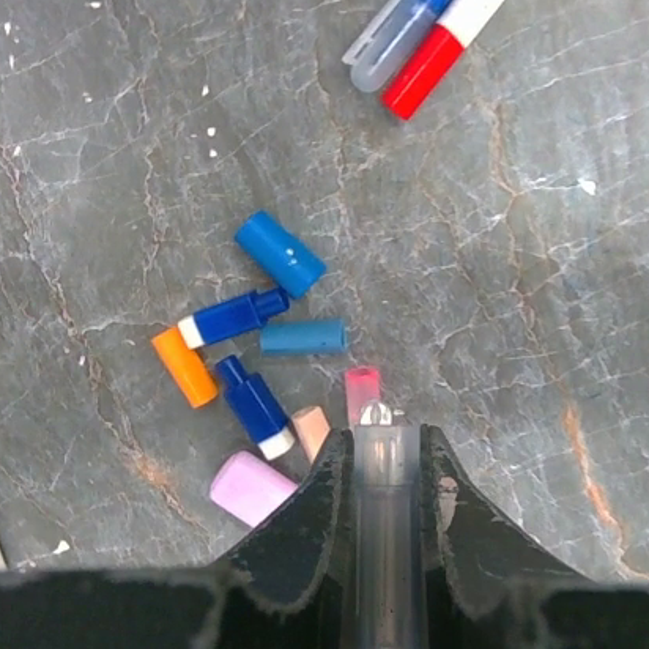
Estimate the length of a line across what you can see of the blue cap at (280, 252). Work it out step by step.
Actual size ≈ 3.1 cm
Opposite edges: (247, 220), (312, 284)
Size in pixels = √((312 - 247)² + (284 - 220)²) = 91 px
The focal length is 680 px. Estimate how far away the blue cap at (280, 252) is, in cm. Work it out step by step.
Depth = focal length · actual size / size in pixels = 680 · 3.1 / 91 = 23.2 cm
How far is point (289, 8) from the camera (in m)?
0.23
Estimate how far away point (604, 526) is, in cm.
26.9
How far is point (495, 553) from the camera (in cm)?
8.1
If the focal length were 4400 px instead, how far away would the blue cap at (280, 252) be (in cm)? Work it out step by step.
Depth = focal length · actual size / size in pixels = 4400 · 3.1 / 91 = 149.9 cm
